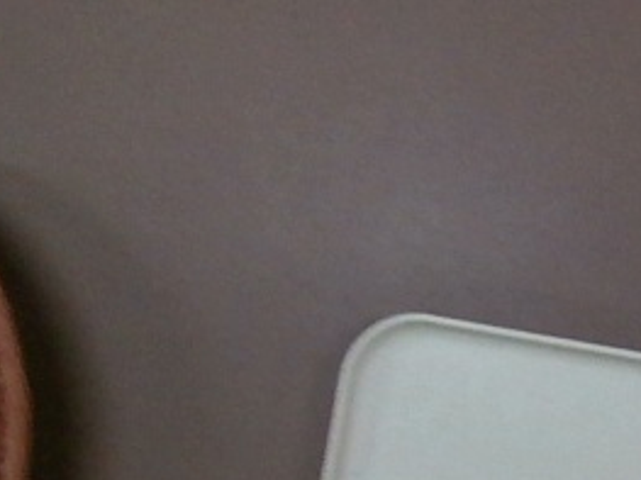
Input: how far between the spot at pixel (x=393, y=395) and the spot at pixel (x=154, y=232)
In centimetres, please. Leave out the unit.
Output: 13.4
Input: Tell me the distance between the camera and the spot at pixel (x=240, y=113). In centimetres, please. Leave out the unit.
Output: 45.9
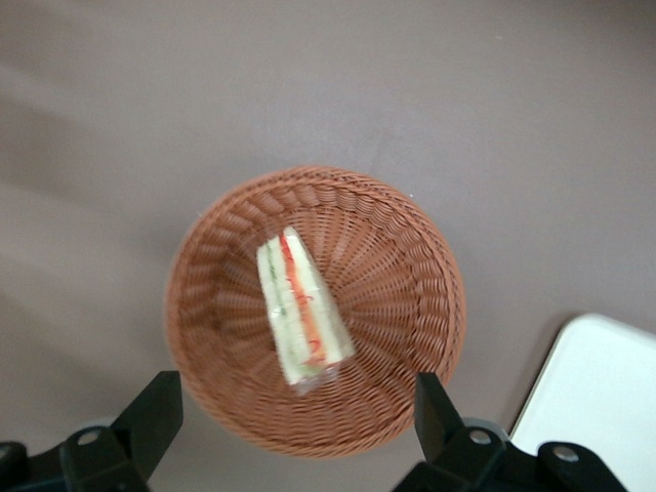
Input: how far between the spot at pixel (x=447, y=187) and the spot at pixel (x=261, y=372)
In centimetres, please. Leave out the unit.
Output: 28.4
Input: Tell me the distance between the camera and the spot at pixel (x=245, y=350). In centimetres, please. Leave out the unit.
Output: 43.2
